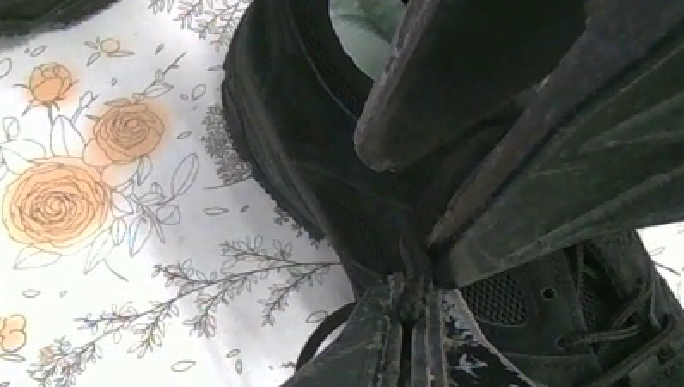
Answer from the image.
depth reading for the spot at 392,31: 11.3 inches
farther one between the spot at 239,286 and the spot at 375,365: the spot at 239,286
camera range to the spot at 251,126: 11.2 inches
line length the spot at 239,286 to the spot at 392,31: 4.5 inches
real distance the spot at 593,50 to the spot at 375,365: 2.0 inches
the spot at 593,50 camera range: 3.9 inches
